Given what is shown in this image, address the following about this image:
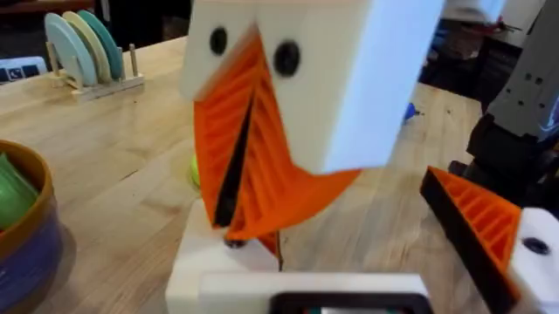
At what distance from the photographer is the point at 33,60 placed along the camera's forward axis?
1275mm

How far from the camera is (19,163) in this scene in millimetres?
269

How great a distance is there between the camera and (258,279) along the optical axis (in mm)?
79

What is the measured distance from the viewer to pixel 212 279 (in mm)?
80

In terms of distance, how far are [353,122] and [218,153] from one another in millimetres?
75

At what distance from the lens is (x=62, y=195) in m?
0.353

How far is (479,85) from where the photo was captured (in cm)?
171.4

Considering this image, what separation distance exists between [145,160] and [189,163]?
58 millimetres

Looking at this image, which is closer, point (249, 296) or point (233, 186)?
point (249, 296)

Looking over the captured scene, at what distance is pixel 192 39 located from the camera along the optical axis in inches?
5.91

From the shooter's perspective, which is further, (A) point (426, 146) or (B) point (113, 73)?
(A) point (426, 146)

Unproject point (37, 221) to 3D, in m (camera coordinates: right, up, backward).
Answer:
(-0.163, -0.041, -0.216)

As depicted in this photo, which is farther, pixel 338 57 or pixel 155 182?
pixel 155 182

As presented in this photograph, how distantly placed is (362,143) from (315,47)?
0.032m

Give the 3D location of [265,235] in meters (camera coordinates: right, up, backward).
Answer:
(-0.004, -0.027, -0.113)

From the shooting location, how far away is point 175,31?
246.6 cm

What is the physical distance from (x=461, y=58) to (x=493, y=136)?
1.586 meters

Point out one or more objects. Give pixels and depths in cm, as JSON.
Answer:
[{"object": "white holder", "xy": [218, 261], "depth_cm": 10.0}]
